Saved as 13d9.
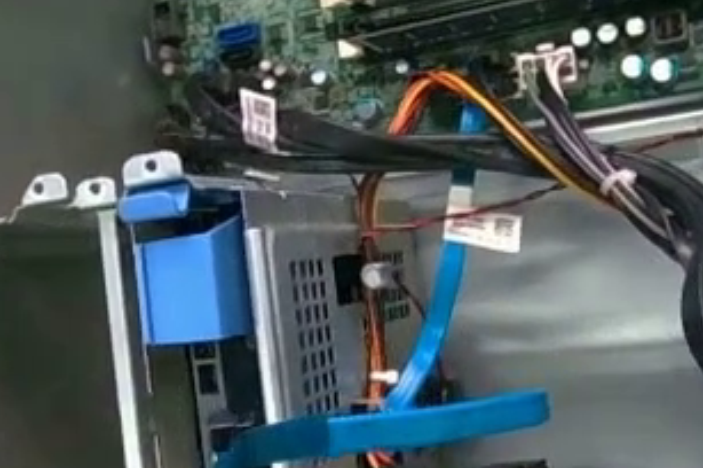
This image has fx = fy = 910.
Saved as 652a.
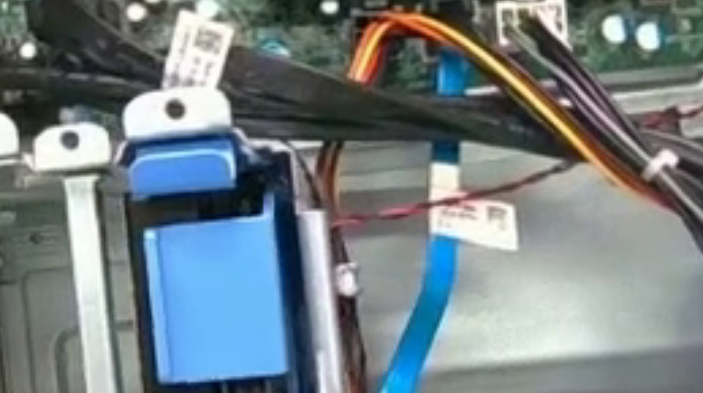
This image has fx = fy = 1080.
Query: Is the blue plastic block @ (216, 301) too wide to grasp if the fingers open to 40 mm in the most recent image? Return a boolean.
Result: false
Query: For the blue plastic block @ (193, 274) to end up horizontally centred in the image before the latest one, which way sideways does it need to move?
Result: right
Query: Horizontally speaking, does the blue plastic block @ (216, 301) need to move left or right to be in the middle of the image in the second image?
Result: right
